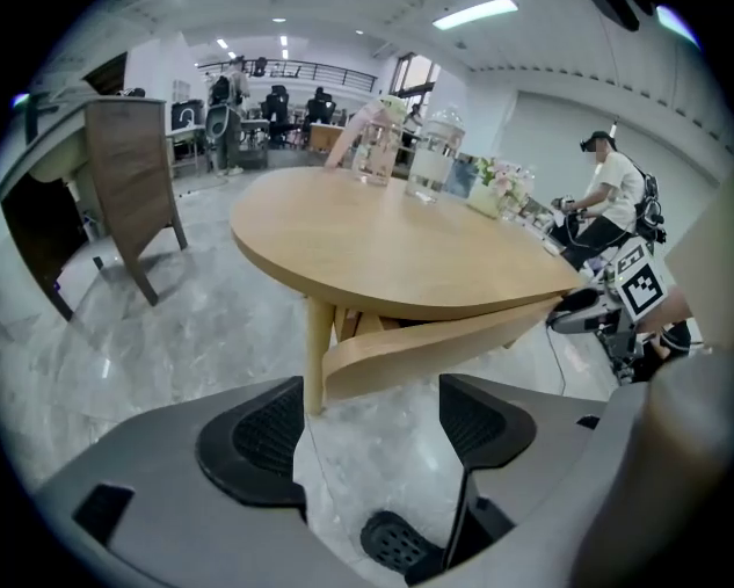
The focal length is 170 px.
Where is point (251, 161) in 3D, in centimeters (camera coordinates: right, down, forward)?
(-185.2, -208.4, 210.4)

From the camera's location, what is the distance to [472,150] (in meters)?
2.406

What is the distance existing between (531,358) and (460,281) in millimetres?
975

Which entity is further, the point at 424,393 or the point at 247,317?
the point at 247,317

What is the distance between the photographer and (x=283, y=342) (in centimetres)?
52.1

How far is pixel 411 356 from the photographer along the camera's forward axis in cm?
11.6

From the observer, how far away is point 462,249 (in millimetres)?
181

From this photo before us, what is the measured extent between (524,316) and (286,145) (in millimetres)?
4004

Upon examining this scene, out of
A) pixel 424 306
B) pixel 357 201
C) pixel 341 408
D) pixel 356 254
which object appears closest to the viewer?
pixel 424 306

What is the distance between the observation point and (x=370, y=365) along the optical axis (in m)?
0.107

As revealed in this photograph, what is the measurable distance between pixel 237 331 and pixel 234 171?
8.973ft

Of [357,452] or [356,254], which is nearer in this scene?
[356,254]

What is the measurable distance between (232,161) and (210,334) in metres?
2.763

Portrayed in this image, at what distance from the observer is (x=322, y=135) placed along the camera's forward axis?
209.4 cm

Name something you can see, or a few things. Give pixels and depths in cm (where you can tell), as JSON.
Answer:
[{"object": "grey marble floor", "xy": [193, 334]}, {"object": "drawer", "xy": [437, 343], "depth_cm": 11.4}]

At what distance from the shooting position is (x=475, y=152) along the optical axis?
2.368m

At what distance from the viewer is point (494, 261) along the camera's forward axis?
18.5cm

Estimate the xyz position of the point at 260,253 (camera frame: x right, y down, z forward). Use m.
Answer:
(-0.071, -0.027, 0.106)
